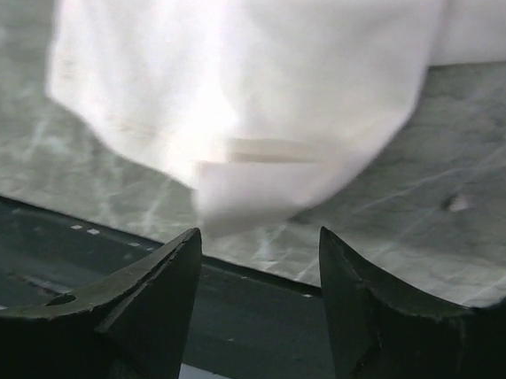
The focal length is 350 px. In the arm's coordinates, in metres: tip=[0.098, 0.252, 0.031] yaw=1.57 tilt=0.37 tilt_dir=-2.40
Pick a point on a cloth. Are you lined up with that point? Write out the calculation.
Cloth: pixel (260, 94)
Going straight down, the gripper lands at: (266, 220)
Gap right in the picture ≈ -0.004 m
Gap up in the picture ≈ 0.055 m
Picture right, in the arm's axes = (cos(yaw), sin(yaw)) = (cos(1.57), sin(1.57)) = (0.001, 1.000)
Picture up, in the arm's axes = (-sin(yaw), cos(yaw)) = (-1.000, 0.001)
Move = gap right * picture right + gap up * picture up = -0.004 * (0.001, 1.000) + 0.055 * (-1.000, 0.001) = (-0.055, -0.004) m
Goal = tip + move = (0.098, 0.252) + (-0.055, -0.004) = (0.043, 0.248) m
Length of the move = sqrt((-0.055)^2 + (-0.004)^2) = 0.055 m
Lined up (within 0.02 m)? 0.055 >= 0.02, so no
